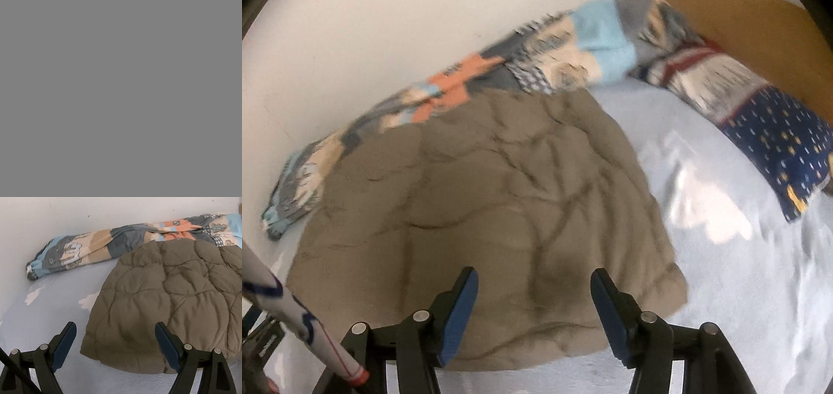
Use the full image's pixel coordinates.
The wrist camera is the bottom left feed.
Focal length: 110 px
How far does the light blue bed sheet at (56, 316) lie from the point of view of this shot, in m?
It's 0.319 m away.
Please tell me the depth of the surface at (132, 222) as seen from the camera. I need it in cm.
81.0 cm or so.
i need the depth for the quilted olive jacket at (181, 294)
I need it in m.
I'd say 0.162 m.
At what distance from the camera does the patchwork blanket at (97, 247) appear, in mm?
Around 516 mm.
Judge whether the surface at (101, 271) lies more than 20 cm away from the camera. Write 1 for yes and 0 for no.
1
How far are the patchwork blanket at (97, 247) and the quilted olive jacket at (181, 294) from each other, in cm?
approx 47.1 cm
